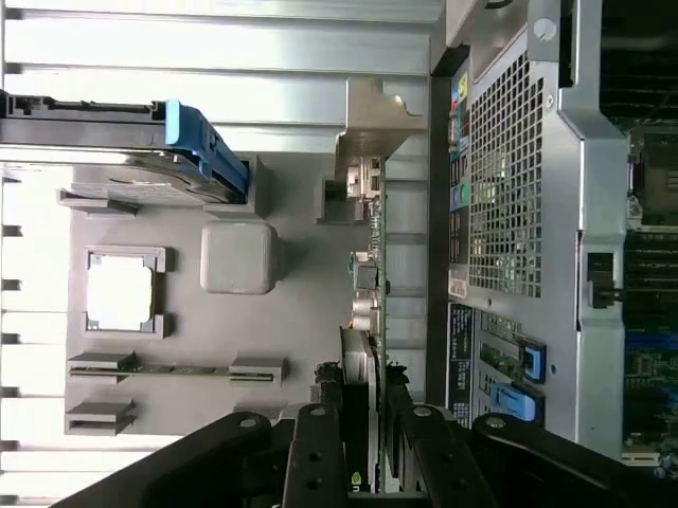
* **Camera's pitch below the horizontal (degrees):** 88
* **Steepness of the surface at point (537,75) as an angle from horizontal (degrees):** 86
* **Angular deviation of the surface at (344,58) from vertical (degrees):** 90
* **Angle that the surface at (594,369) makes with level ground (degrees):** 2
